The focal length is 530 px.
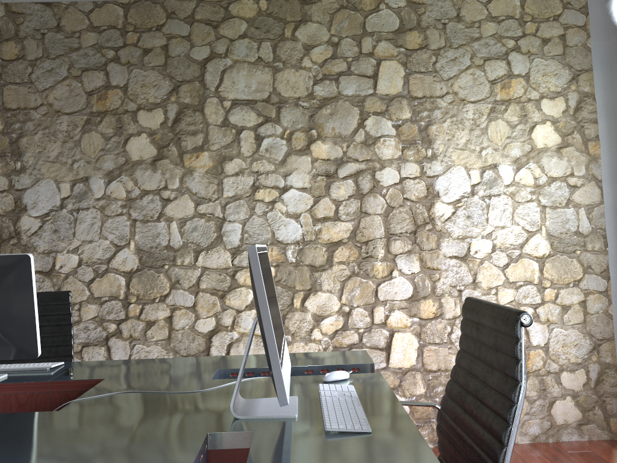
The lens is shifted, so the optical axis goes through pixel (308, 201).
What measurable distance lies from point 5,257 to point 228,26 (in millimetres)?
1944

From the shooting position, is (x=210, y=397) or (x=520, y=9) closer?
(x=210, y=397)

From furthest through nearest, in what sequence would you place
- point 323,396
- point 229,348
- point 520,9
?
point 520,9, point 229,348, point 323,396

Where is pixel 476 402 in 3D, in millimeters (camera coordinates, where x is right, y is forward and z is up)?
(479, 1516, -570)

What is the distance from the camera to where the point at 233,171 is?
3.26m

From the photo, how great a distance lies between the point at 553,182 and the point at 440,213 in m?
0.73

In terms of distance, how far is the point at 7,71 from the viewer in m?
3.29

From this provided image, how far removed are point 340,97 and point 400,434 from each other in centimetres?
234

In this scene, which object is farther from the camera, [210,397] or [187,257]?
[187,257]

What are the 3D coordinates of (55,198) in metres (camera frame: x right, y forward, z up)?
(-1.53, 3.23, 0.02)

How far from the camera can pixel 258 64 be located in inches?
131

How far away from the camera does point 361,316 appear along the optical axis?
10.5 feet

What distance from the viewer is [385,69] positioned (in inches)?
131

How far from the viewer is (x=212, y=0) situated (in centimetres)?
336

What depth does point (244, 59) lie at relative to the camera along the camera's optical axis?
10.9 feet

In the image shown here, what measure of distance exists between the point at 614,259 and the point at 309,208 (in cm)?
191

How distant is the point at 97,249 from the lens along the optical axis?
10.5ft

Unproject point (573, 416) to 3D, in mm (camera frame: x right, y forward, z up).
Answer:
(1582, 3187, -1285)

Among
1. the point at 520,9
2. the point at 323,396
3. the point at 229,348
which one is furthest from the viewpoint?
the point at 520,9

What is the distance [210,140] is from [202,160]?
0.43 feet

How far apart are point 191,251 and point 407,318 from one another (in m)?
1.36

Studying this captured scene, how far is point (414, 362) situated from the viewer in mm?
3199
